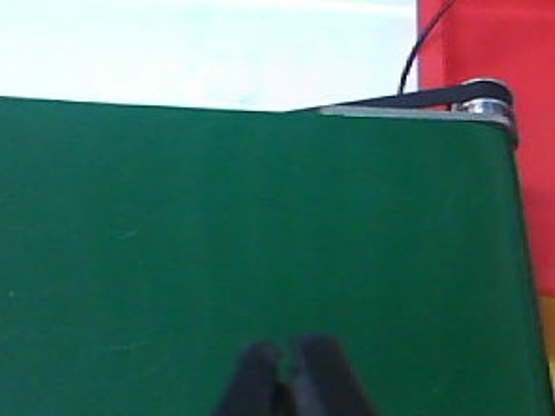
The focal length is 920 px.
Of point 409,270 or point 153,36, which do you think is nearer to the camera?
point 409,270

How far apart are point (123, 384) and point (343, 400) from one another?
204 millimetres

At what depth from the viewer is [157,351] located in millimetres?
298

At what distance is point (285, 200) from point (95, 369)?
3.63 inches

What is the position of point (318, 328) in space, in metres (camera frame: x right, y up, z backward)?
(0.014, -0.039, -0.305)

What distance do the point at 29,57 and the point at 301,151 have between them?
8.31 inches

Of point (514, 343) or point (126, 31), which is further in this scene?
point (126, 31)

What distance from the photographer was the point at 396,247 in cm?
32.6

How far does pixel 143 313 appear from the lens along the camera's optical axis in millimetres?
307

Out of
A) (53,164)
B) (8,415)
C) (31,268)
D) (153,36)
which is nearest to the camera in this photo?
(8,415)

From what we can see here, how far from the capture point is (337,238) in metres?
0.329

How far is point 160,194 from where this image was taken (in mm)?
341

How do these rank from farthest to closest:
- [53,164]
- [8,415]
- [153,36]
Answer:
[153,36], [53,164], [8,415]

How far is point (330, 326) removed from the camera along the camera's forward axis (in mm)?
305

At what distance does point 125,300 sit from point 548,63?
287mm

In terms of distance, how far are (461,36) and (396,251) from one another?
22.0cm

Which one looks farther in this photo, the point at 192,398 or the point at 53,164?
the point at 53,164

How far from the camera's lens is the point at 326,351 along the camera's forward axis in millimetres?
110

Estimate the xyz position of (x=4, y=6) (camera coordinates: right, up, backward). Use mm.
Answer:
(-155, 115, -526)

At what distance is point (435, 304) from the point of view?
31.1cm

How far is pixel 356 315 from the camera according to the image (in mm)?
308

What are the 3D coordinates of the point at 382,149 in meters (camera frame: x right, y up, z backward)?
(0.041, 0.023, -0.356)

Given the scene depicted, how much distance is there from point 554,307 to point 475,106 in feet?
0.277
